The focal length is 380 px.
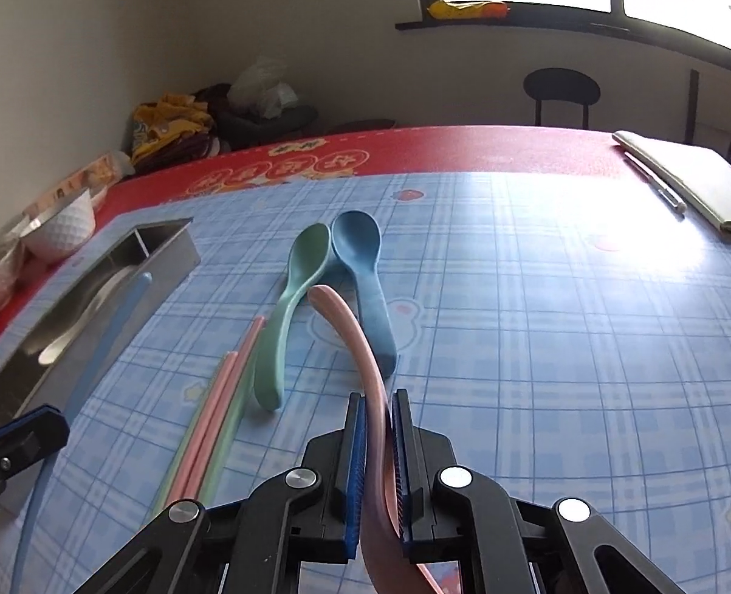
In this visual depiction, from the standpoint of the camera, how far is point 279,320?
7.75 inches

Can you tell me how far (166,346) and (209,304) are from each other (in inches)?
1.77

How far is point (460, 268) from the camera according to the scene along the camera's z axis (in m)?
0.238

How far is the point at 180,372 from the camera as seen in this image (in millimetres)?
209

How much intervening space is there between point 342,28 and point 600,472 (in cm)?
131.8

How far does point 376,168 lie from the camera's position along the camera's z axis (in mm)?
411

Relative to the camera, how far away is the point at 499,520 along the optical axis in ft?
0.196

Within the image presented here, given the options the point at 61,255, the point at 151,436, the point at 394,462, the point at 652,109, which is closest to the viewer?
the point at 394,462

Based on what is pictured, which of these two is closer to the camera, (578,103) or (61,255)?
(61,255)

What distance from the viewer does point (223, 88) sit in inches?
42.62

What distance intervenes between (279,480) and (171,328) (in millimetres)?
210

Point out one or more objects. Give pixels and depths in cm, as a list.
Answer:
- curved pink plastic spoon [366, 363]: 12.6 cm

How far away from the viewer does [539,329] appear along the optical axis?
185mm

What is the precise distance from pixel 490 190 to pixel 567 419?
0.780 feet

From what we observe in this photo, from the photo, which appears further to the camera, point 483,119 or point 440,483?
point 483,119

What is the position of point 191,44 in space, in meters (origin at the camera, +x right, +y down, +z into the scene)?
(-0.659, -0.958, 1.065)

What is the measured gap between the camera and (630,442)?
0.123 meters

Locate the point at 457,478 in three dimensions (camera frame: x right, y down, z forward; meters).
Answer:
(0.020, 0.040, 0.074)
